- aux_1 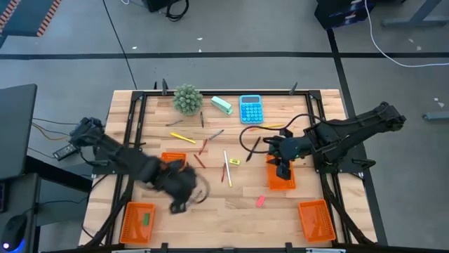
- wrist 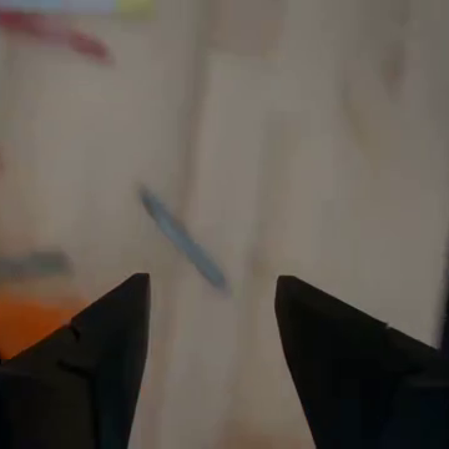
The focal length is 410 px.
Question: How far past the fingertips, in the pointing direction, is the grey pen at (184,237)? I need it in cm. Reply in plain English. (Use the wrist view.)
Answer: About 16.5 cm.

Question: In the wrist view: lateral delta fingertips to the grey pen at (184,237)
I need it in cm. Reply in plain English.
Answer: 1.0 cm left or so.

